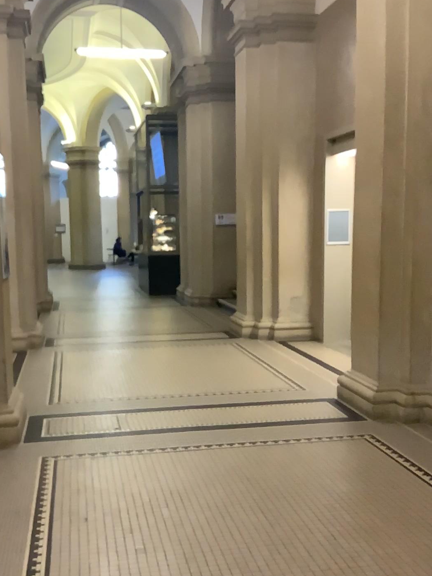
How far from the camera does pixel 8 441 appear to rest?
182 inches

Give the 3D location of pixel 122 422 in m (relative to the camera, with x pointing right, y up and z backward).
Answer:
(-0.70, -1.01, -4.94)

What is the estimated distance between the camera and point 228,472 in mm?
4112

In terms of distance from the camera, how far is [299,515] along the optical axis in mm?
3509

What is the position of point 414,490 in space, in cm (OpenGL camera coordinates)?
(113, -116, -381)

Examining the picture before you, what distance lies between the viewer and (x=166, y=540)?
3210mm

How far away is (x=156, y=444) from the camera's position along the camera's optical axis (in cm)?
461

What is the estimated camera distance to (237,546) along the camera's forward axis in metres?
3.16

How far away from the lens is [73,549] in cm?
309

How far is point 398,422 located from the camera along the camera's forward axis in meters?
4.96

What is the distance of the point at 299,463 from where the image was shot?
4277 millimetres
